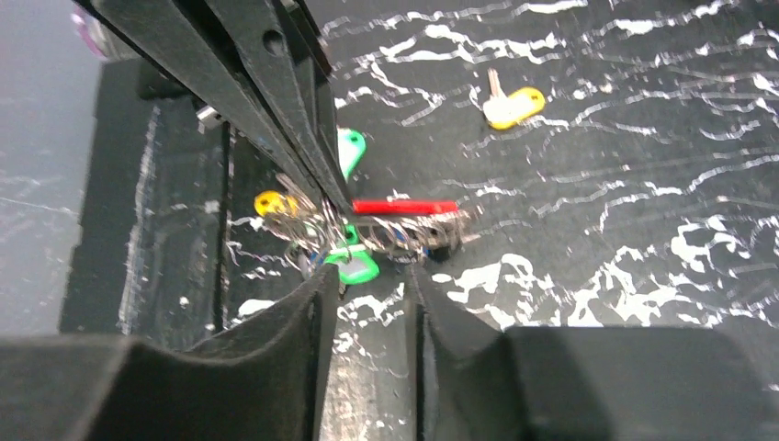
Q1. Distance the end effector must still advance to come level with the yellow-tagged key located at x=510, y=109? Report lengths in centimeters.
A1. 18.0 centimeters

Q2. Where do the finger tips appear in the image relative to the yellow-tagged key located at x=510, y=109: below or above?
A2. below

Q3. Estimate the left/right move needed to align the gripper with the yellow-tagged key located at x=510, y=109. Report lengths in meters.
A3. 0.102 meters to the right

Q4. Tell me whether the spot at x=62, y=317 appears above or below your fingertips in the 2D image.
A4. below

